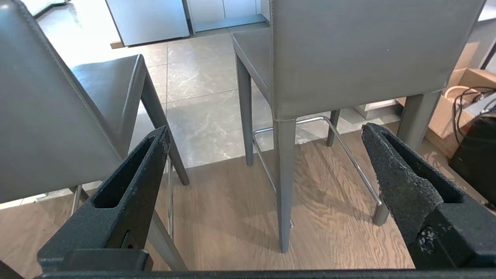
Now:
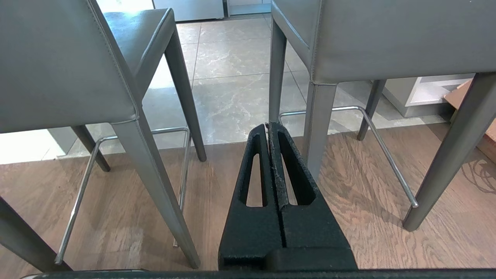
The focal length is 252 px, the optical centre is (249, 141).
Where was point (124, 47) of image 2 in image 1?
[104, 105]
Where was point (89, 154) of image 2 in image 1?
[71, 192]
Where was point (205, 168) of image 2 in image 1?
[189, 191]
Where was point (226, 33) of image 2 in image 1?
[194, 51]
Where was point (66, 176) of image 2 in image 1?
[50, 218]
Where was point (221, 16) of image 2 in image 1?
[187, 34]
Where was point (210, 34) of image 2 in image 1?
[178, 53]
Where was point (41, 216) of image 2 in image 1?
[28, 262]
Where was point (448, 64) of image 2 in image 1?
[382, 93]
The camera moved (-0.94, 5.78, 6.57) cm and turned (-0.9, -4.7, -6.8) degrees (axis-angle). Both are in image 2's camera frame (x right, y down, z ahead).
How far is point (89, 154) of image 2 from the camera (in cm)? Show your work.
In image 1: (71, 192)
Lens distortion: small
With the camera's turn undone = (71, 192) rotated by (0.9, 4.7, 6.8) degrees = (96, 166)
Parallax in y = 166 − 154 = 12 px
Pixels from centre = 166 − 141 = 25 px
Depth = (focal length × move down − pixels from centre × move ahead) ÷ parallax = (252 × 5.78 − 25 × 6.57) ÷ 12 = (1456.56 − 164.25) ÷ 12 = 1292.31 ÷ 12 = 107.7 cm
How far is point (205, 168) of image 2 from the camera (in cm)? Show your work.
In image 1: (189, 191)
Lens distortion: small
With the camera's turn undone = (189, 191) rotated by (0.9, 4.7, 6.8) degrees = (205, 180)
Parallax in y = 180 − 168 = 12 px
Pixels from centre = 180 − 141 = 39 px
Depth = (focal length × move down − pixels from centre × move ahead) ÷ parallax = (252 × 5.78 − 39 × 6.57) ÷ 12 = (1456.56 − 256.23) ÷ 12 = 1200.33 ÷ 12 = 100.0 cm
